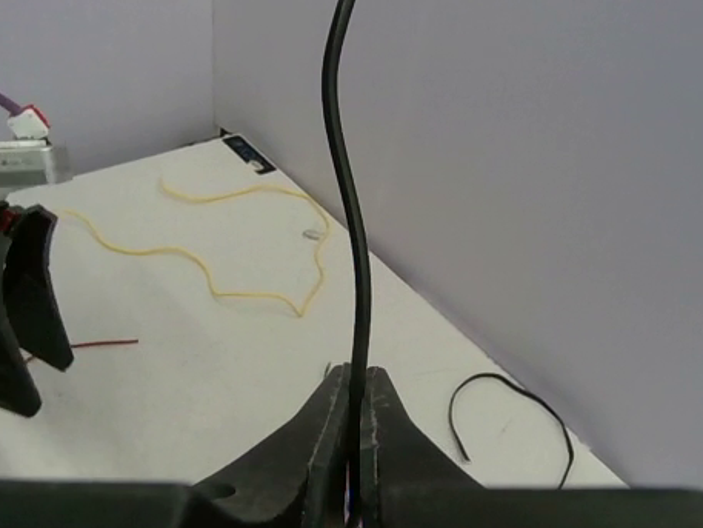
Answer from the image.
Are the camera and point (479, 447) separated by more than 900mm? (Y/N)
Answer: N.
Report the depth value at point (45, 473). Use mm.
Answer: 559mm.
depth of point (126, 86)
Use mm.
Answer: 917mm.
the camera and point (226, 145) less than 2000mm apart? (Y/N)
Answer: Y.
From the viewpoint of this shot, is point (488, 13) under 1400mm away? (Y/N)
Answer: Y.
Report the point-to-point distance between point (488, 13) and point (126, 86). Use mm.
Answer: 559mm.
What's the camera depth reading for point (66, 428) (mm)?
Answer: 595mm.
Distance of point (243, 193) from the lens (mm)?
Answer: 917mm.
